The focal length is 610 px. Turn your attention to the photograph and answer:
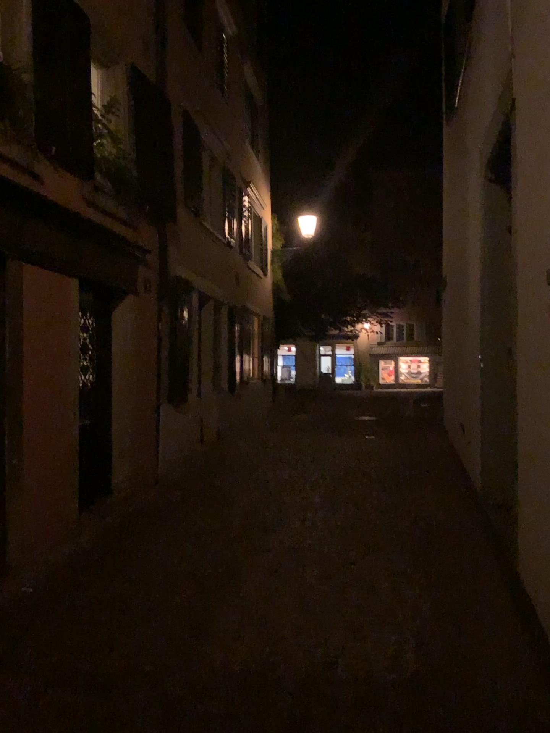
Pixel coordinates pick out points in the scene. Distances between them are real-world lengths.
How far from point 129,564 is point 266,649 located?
5.07 ft

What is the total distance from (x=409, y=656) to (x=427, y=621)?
0.39 m

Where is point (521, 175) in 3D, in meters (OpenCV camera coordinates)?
(1.39, -1.03, 3.44)

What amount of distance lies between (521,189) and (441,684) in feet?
8.52

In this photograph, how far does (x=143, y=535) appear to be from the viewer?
16.3ft

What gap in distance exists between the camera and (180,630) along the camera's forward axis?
3396 millimetres

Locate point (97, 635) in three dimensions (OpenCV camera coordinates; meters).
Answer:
(-0.96, 1.50, 3.32)

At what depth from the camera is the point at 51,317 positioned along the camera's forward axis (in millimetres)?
4539

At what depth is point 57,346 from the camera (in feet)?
15.2

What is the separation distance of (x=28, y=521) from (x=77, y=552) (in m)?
0.48

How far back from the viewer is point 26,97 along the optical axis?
153 inches

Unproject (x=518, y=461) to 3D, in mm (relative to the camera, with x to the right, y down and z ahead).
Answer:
(1403, 588, 3508)

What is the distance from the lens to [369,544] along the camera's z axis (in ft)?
15.3

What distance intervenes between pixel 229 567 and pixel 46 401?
1.79 metres

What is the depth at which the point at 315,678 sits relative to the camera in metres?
2.88

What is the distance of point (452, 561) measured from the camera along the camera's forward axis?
4250 mm

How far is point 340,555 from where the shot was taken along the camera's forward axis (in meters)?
4.47
